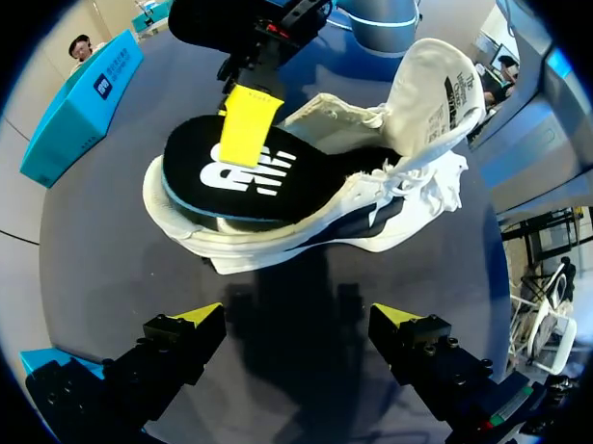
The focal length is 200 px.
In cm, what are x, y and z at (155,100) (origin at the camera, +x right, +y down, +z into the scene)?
(-25.5, -22.4, 25.5)

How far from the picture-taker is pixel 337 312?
0.589ft

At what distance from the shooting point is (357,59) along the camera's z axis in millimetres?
289

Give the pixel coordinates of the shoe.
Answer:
[377, 200]

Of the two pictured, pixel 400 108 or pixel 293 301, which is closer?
pixel 400 108

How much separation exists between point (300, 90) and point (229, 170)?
23.6 centimetres

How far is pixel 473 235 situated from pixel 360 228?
8.20 inches

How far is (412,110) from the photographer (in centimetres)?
9.4

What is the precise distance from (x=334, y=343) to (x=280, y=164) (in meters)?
0.169

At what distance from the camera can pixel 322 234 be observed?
135 mm

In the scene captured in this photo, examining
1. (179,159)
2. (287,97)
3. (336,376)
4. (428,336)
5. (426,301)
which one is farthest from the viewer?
(287,97)

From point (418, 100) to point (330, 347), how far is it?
21.3cm

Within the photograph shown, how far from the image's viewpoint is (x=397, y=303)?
7.15 inches

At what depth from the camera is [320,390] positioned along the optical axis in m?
0.156

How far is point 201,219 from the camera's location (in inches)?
4.20

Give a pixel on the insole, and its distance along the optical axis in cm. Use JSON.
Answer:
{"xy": [232, 178], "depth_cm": 9.4}

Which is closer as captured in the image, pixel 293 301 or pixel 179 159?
pixel 179 159

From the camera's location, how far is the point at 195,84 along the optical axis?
0.262 m

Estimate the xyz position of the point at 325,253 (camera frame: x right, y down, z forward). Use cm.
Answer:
(2.8, 3.1, 19.4)
